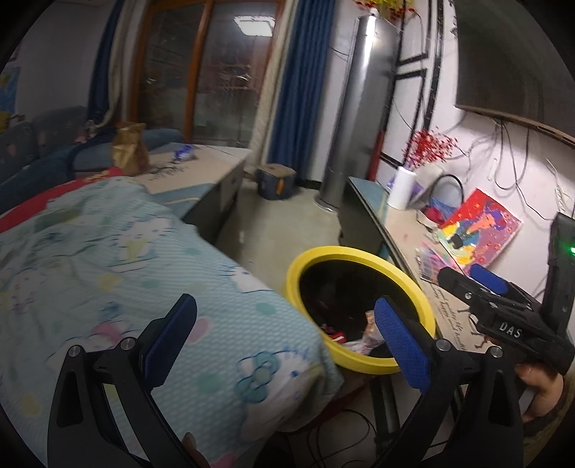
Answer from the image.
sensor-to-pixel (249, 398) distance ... 0.135 meters
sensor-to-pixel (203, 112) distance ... 2.021 meters
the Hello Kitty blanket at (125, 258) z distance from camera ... 0.230 meters
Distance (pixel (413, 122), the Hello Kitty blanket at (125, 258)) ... 1.632 meters
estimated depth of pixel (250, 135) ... 2.168 meters
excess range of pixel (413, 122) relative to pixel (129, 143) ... 0.421 meters
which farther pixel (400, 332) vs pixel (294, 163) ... pixel (294, 163)
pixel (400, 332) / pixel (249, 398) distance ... 0.126 meters
